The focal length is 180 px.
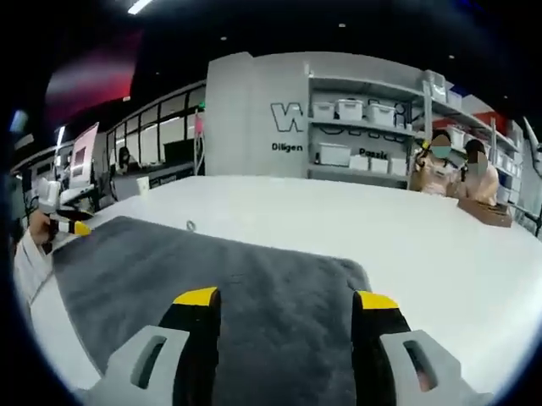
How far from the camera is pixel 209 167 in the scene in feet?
9.194

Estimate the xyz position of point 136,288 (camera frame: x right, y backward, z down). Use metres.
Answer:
(-0.218, -0.187, 0.118)

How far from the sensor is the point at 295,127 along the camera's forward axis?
7.959ft

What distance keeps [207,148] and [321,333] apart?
3056mm

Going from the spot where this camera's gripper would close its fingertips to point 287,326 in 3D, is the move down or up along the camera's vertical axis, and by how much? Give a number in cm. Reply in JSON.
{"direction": "down", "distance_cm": 7.0}

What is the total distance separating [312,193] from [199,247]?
496 mm

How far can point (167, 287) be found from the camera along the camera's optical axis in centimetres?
20.5

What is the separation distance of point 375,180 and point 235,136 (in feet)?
7.287

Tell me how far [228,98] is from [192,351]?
306.9 centimetres

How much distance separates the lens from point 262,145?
8.585 ft

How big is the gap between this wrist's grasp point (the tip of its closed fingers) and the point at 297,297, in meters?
0.096

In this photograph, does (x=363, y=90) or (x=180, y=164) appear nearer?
(x=363, y=90)

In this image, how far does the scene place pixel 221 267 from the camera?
260 millimetres

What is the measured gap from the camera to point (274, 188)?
76.5cm

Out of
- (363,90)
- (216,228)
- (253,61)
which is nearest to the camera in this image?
(216,228)

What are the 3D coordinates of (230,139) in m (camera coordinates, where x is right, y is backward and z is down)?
(-0.793, -2.620, -1.128)

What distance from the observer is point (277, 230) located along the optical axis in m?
0.394

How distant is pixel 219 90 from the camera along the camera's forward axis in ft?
7.582

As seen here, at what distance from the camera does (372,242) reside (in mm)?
338

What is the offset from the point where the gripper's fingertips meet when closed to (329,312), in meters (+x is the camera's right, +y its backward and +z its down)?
(0.046, -0.052, 0.063)

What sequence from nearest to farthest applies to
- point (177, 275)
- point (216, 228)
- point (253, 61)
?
point (177, 275) → point (216, 228) → point (253, 61)

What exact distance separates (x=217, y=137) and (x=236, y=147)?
0.386m

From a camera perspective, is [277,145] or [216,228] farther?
[277,145]

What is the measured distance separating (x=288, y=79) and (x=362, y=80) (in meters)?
1.170

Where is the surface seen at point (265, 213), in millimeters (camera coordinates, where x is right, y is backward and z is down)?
(-41, -489, 7)

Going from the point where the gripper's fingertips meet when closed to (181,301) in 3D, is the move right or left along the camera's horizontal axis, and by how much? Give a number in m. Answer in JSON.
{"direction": "left", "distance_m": 0.070}
